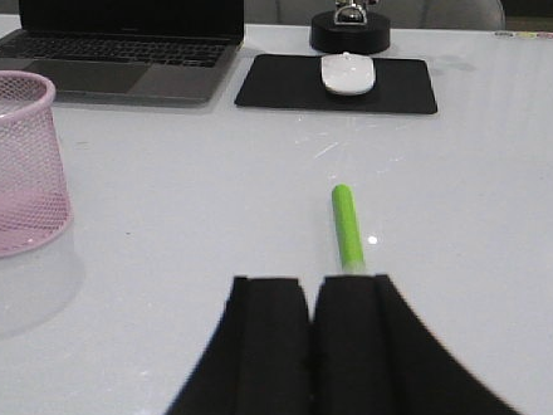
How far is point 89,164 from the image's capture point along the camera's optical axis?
20.77 inches

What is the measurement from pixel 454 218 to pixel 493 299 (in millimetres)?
89

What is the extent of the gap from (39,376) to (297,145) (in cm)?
29.5

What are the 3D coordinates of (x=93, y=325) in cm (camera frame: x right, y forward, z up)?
(-10.4, 36.7, -6.7)

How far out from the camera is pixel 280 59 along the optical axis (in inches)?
29.33

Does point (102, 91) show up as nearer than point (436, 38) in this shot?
Yes

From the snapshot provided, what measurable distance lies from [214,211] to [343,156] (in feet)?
0.44

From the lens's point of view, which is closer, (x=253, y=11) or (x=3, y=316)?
(x=3, y=316)

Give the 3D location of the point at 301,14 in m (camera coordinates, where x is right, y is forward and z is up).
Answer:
(0.041, 1.022, 0.325)

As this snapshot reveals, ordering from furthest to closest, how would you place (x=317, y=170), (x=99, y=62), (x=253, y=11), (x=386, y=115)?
(x=253, y=11)
(x=99, y=62)
(x=386, y=115)
(x=317, y=170)

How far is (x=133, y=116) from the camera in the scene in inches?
23.93

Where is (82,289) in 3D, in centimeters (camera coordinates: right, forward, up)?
(-11.9, 39.3, -5.0)

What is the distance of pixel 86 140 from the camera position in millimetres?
567

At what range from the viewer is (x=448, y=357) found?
90 millimetres

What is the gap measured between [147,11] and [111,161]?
0.34 meters

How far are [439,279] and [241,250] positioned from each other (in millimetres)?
131

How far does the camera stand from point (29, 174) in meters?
0.40

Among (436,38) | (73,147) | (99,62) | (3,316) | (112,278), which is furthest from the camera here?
(436,38)

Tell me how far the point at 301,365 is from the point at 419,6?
0.98 meters

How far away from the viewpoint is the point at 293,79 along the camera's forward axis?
2.254 feet

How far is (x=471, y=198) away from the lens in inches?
18.76

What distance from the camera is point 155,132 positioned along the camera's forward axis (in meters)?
0.58

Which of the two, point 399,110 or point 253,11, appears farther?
point 253,11
